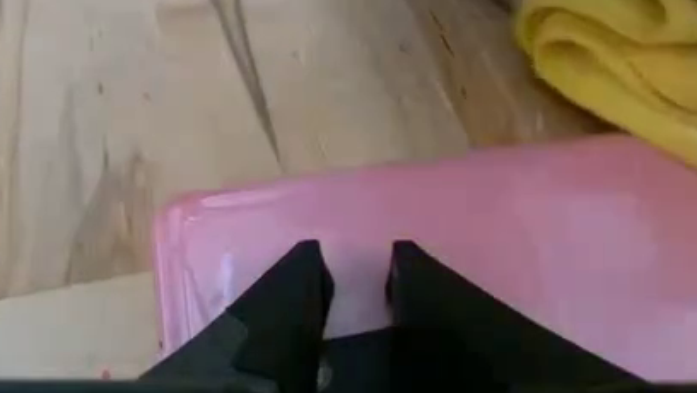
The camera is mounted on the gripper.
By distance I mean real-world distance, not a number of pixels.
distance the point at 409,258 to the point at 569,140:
7 cm.
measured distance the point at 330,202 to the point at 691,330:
8 cm.
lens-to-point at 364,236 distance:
12 cm.
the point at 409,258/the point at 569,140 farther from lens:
The point at 569,140.
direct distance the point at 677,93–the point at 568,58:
3 cm.
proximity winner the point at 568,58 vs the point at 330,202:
The point at 330,202.
